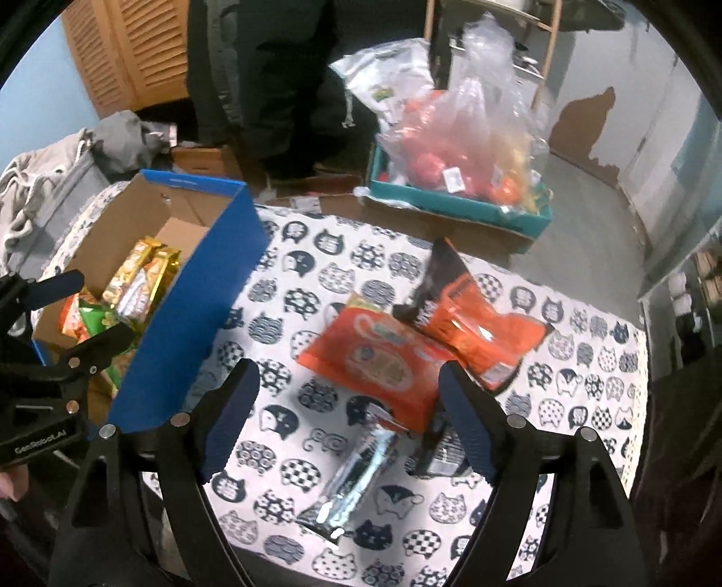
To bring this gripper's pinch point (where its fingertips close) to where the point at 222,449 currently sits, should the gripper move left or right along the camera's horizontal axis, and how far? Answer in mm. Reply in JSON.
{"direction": "left", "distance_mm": 41}

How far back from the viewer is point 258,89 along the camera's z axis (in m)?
0.403

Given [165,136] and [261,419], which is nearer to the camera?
[261,419]

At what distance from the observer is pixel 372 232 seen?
1.133ft

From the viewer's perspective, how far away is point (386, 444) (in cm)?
23.7

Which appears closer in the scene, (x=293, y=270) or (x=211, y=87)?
(x=293, y=270)

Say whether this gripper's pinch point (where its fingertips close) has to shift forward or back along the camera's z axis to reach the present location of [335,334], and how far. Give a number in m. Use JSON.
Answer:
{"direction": "forward", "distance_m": 0.148}

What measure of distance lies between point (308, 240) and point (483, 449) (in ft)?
1.025

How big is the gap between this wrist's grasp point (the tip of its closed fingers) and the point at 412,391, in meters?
0.146

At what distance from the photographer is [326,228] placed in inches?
13.80

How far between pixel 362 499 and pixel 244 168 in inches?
35.32

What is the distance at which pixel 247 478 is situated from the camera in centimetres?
22.2

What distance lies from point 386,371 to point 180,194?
0.351 metres

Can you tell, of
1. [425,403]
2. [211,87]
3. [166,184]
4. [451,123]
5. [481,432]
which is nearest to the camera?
[481,432]

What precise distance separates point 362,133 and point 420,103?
158 mm

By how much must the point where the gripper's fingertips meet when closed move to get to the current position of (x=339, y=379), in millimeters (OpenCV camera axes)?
(-11, 49, 133)

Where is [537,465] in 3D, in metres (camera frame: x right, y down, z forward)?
(0.051, 0.047, 0.052)

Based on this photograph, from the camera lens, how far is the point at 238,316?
1.006 ft

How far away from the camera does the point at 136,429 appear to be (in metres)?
0.189

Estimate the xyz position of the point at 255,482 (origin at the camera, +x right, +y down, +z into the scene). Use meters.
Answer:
(-0.094, 0.191, 0.221)

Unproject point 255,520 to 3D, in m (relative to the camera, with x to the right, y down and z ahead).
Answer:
(-0.093, 0.228, 0.196)

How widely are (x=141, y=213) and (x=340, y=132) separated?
0.440 m

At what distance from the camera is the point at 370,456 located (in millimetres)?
227

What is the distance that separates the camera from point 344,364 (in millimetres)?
261

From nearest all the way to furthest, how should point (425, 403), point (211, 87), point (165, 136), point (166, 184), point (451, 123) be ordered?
point (425, 403) → point (166, 184) → point (451, 123) → point (211, 87) → point (165, 136)

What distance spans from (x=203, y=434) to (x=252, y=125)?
0.579m
